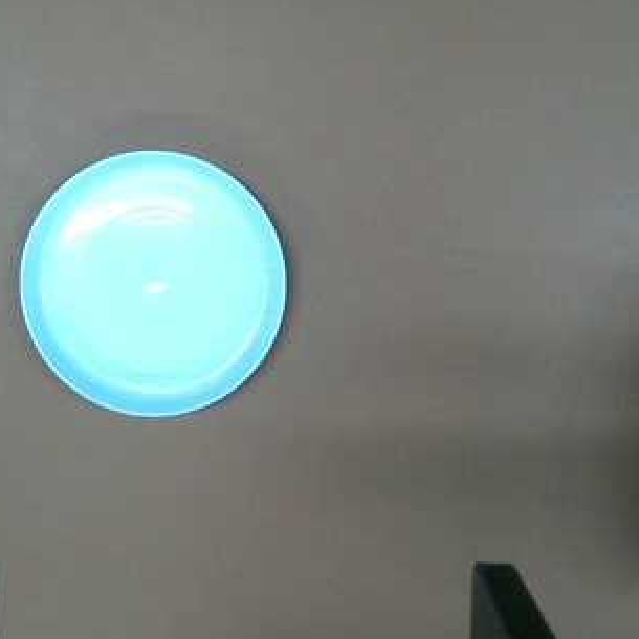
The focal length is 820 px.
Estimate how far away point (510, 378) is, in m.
0.59
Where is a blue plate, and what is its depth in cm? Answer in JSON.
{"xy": [153, 262], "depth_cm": 57.9}
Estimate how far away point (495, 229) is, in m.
0.59
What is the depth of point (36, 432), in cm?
58.9
